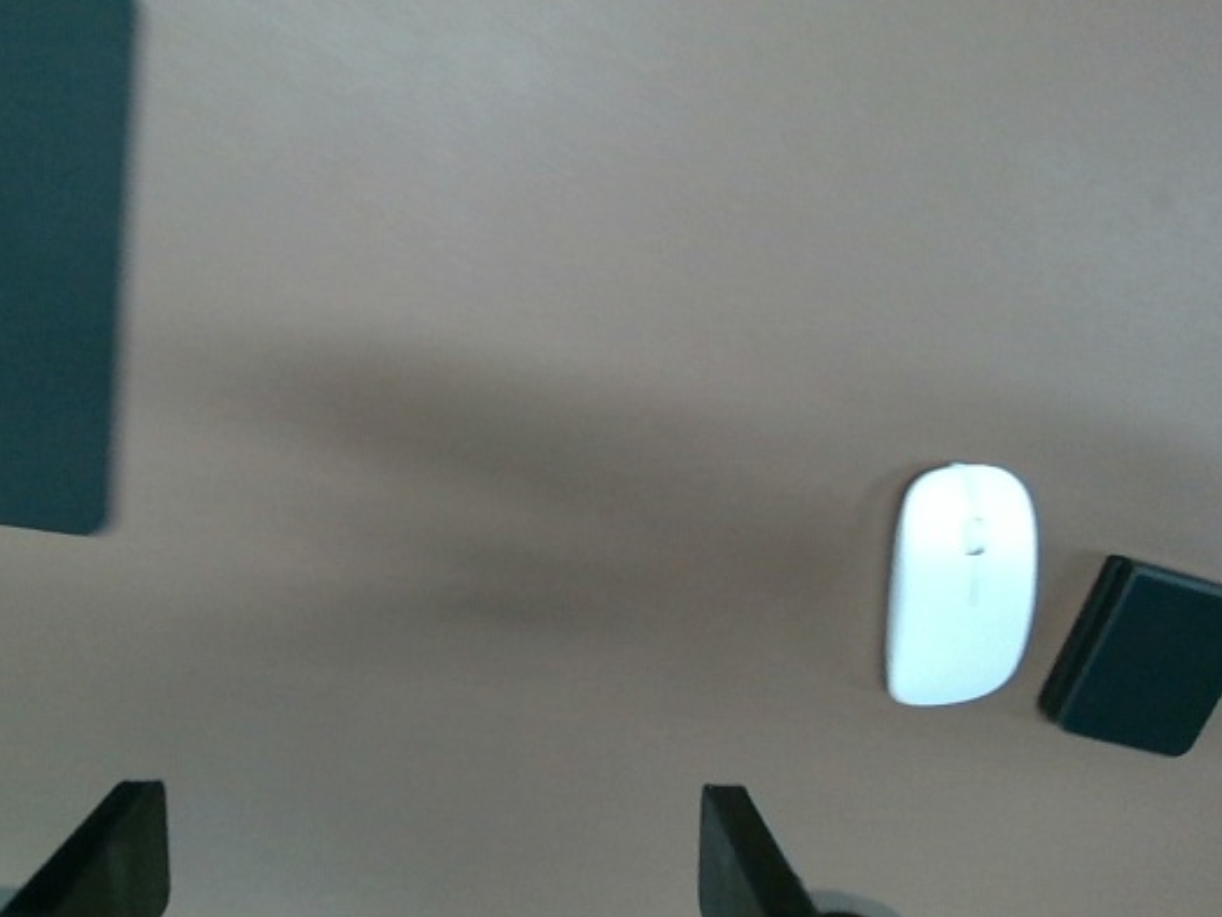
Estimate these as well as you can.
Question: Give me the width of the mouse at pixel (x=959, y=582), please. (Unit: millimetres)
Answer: 64mm

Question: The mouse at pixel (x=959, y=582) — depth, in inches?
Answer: 14.8in

